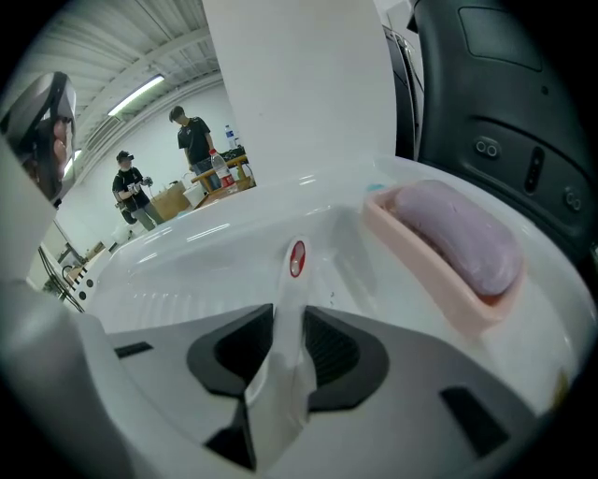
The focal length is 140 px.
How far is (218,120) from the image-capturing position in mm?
2391

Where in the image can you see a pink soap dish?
(439, 285)

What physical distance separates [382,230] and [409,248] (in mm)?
22

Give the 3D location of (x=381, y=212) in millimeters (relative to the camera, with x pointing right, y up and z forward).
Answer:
(59, 17, 85)

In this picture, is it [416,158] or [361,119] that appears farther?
[416,158]

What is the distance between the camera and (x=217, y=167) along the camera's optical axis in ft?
1.959

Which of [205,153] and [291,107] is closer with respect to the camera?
[291,107]

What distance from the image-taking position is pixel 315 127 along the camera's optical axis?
14.7cm

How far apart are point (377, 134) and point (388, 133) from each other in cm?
2.2

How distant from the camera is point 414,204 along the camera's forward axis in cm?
7.4

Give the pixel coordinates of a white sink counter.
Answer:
(178, 272)

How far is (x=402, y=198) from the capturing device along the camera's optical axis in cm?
8.2

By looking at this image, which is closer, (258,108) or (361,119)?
(258,108)

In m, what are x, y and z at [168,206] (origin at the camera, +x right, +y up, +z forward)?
(-3.125, 0.804, 2.831)

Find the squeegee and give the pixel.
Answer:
(291,276)

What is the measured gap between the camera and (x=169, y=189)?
2771 mm

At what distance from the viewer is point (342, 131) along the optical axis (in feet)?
0.507

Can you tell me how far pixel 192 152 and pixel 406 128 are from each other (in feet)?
7.696

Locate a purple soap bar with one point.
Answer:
(458, 235)

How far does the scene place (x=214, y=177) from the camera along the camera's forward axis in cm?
78.4

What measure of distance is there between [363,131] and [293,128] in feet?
0.324
